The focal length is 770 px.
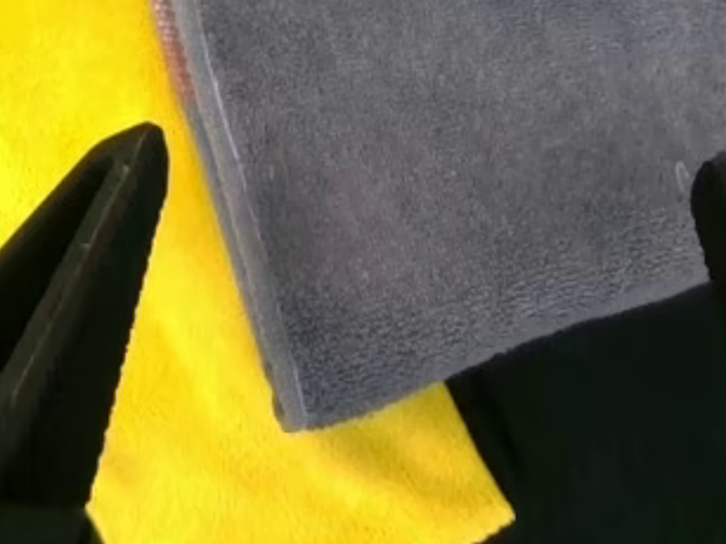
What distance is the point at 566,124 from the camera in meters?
0.206

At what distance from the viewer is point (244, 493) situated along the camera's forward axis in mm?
207

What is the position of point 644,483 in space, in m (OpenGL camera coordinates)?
(0.084, -0.063, -0.230)

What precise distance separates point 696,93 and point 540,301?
0.244 ft

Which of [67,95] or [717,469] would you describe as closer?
[67,95]

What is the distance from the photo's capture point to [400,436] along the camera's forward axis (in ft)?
0.703

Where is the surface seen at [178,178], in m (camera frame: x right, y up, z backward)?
(-0.049, 0.025, -0.201)

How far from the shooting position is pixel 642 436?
0.229 m

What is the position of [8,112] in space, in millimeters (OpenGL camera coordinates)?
(-91, 41, -192)

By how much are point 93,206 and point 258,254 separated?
8.0cm

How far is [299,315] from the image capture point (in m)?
0.186

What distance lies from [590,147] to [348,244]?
7.3 centimetres

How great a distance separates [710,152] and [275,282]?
0.127 m

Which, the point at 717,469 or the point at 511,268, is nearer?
the point at 511,268

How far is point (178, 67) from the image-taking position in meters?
0.183

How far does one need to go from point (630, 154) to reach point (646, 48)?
30 millimetres

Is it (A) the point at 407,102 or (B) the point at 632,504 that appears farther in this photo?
(B) the point at 632,504

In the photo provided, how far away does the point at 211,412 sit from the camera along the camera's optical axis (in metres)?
0.205

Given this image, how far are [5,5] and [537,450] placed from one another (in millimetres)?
188

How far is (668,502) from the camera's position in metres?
0.232

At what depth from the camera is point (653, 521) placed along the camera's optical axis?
9.12 inches
